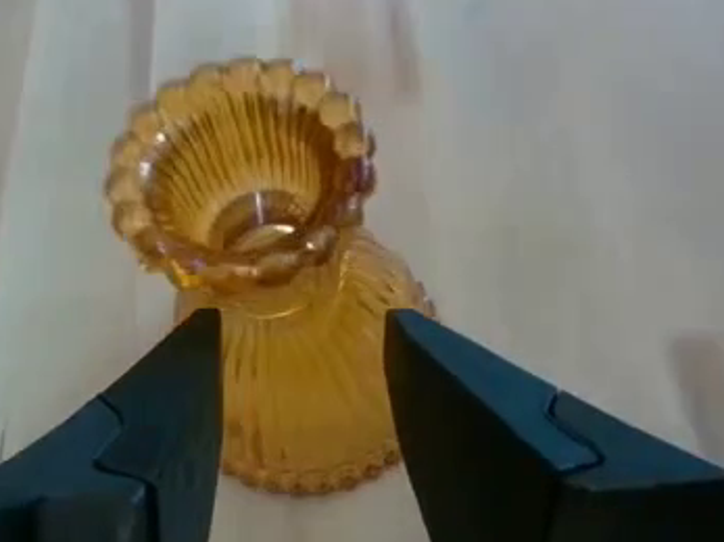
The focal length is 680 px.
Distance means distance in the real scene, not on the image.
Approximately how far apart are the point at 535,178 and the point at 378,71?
0.058 meters

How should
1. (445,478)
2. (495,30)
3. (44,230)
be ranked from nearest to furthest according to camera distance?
(445,478) < (44,230) < (495,30)

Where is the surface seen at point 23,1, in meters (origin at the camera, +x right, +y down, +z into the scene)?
(-0.126, -0.101, 0.233)

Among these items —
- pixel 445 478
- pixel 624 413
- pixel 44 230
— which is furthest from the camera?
pixel 44 230

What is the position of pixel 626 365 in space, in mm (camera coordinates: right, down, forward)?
(61, 22, 172)

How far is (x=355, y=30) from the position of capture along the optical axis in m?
0.219

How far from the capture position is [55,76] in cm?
21.6

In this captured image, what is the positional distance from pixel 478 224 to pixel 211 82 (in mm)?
105

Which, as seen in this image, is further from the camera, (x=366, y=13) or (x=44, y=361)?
(x=366, y=13)

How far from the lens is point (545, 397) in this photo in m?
0.080

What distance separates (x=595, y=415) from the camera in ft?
0.252

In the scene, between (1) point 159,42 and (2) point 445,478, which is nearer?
(2) point 445,478

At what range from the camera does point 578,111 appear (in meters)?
0.203

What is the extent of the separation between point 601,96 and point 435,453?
0.484 ft

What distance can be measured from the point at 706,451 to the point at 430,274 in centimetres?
7.1

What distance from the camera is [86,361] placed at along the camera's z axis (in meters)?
0.174

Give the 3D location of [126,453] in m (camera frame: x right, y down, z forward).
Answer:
(-0.022, 0.017, 0.061)

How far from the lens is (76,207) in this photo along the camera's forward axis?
19.4 centimetres

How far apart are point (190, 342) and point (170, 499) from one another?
0.095ft

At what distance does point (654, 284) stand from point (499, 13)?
3.81 inches

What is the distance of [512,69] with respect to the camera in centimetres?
21.0

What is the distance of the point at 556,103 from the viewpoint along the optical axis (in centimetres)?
20.4

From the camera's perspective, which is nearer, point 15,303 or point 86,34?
point 15,303
